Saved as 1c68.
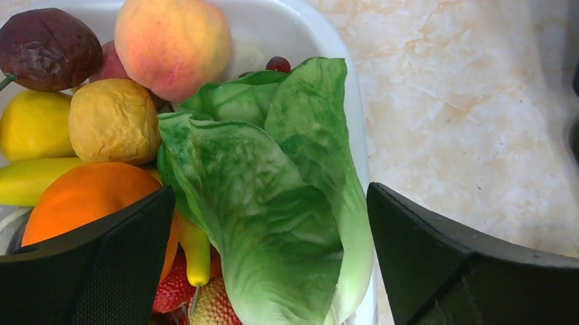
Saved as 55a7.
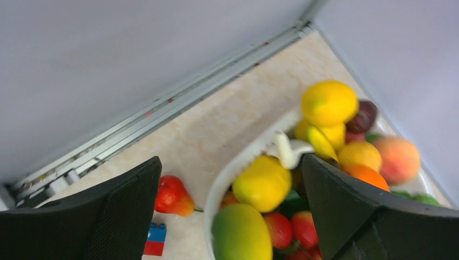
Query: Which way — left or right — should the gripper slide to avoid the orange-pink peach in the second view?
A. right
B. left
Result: B. left
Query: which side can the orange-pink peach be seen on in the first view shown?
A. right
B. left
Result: B. left
